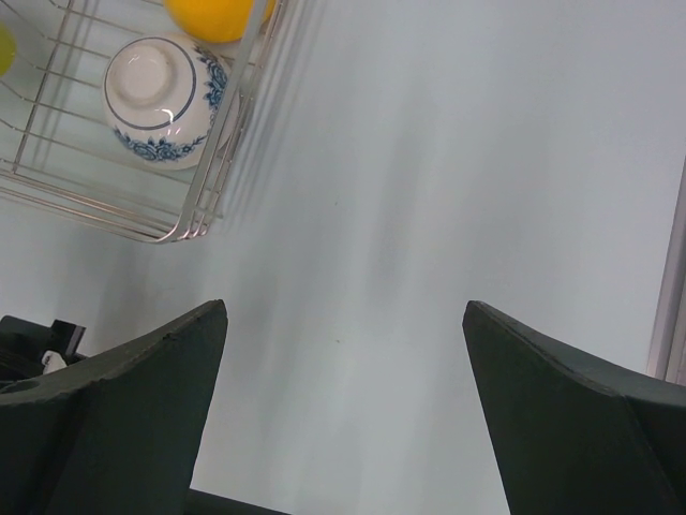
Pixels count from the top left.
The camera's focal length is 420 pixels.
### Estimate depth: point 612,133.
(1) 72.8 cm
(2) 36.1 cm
2

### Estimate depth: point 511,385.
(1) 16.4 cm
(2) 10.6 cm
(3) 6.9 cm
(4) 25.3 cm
2

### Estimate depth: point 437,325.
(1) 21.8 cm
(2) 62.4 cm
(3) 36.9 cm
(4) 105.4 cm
3

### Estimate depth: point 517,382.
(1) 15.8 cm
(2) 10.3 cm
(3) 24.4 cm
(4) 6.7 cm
2

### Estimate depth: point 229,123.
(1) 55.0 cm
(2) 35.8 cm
2

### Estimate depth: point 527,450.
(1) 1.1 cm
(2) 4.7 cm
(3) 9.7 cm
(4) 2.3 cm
3

